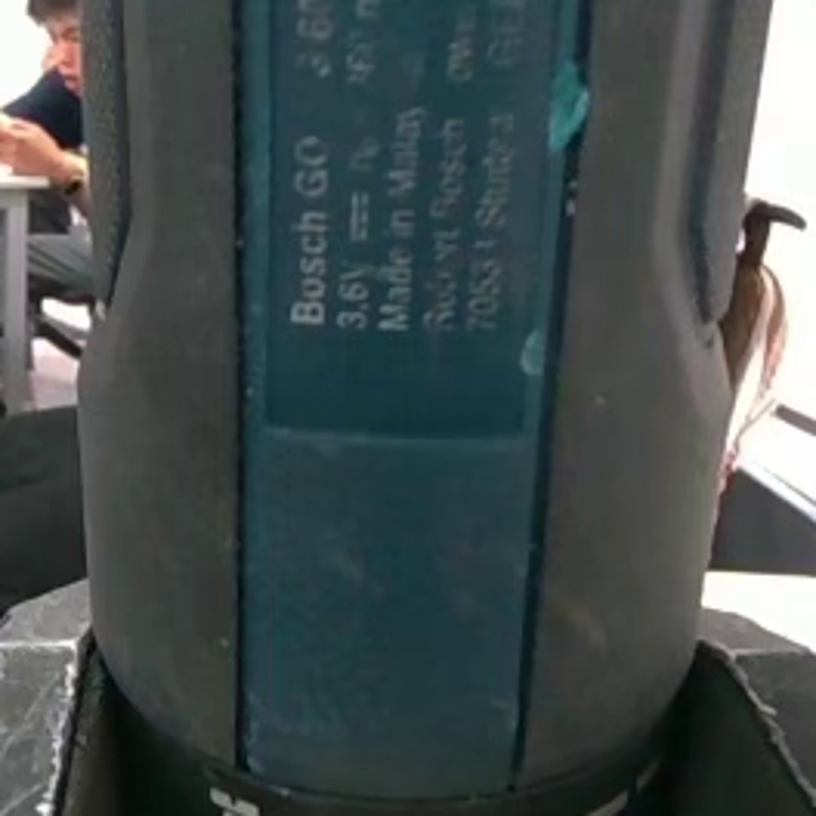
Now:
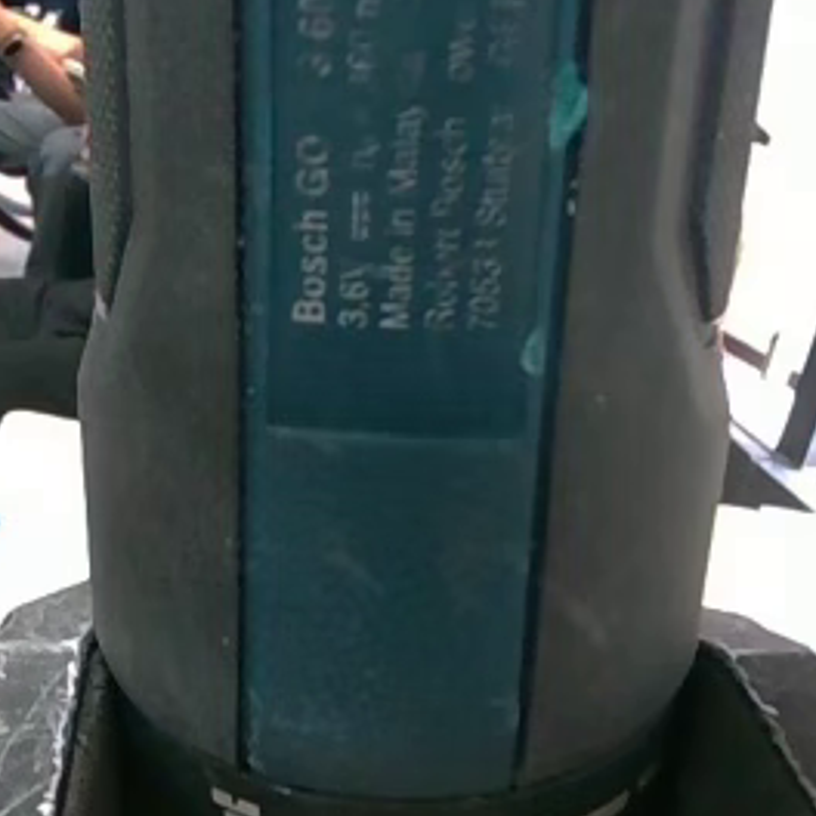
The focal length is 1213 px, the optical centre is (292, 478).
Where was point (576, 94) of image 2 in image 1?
on the gripper
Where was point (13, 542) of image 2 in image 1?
hidden
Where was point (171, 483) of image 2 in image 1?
on the gripper
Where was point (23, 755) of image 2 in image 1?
on the gripper
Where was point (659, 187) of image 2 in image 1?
on the gripper
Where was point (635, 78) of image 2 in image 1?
on the gripper
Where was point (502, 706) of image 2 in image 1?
on the gripper
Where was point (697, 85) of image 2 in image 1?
on the gripper
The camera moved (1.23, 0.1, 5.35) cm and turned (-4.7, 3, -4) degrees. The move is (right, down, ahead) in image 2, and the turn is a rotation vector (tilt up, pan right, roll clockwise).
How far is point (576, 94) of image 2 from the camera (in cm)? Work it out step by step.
In image 1: it moves with the camera, so can't triangulate
Depth ≈ 5.6 cm
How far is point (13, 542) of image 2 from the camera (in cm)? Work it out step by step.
In image 1: hidden, so can't triangulate
Depth ≈ 50.5 cm
